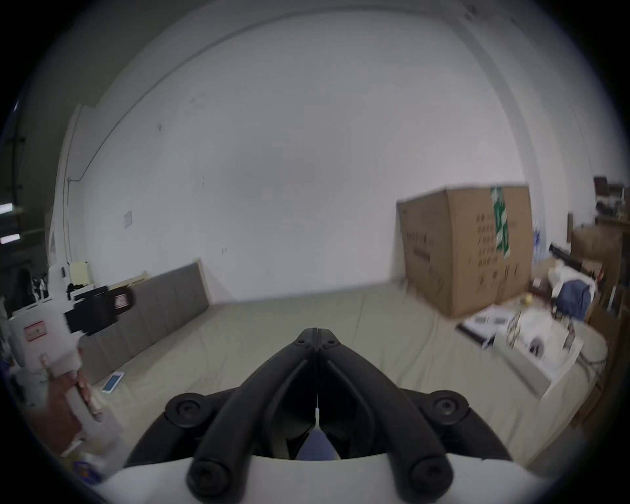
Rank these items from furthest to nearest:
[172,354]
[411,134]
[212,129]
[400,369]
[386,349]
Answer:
[212,129], [411,134], [172,354], [386,349], [400,369]

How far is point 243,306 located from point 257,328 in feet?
1.274

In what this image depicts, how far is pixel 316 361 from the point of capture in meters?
0.084

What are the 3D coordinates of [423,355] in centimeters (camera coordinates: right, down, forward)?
(33.5, 31.7, 45.7)

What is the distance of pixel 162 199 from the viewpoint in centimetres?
131.0

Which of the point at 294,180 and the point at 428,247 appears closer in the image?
the point at 428,247

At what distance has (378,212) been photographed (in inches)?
44.67

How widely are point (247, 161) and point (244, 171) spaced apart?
0.078 metres

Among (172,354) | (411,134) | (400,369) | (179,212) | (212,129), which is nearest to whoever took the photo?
(400,369)

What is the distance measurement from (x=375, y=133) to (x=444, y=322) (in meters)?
1.161

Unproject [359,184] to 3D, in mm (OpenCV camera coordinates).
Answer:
(287, -433, 1119)

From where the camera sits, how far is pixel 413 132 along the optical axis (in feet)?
3.263

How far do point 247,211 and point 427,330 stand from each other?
4.093ft

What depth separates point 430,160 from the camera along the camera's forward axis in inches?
40.03

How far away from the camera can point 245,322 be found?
0.935 meters

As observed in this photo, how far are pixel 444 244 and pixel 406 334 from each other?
36.6 centimetres

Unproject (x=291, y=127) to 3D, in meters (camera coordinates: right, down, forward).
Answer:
(-0.160, -0.860, 1.096)

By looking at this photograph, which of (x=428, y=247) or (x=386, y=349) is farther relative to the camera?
(x=428, y=247)

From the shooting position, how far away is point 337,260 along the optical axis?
3.993ft

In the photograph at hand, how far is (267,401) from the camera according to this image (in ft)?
0.160

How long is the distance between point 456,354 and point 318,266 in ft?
3.134

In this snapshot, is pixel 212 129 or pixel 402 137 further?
pixel 212 129

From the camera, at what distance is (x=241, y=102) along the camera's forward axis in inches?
42.85
